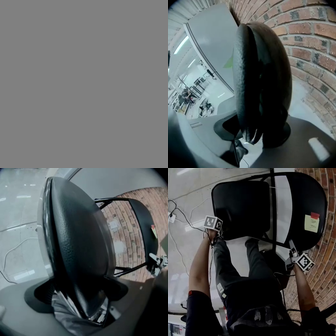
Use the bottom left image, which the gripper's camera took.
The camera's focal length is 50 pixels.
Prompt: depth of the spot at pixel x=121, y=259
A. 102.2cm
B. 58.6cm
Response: B.

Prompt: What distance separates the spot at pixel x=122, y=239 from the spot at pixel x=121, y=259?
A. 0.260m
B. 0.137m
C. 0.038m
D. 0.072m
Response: A.

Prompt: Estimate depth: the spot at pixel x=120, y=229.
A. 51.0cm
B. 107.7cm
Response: A.

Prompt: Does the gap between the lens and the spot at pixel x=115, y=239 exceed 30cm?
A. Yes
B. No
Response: A.

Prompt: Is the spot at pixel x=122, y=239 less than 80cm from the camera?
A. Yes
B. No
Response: A.

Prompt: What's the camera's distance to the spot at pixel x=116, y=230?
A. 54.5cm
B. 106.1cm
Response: A.

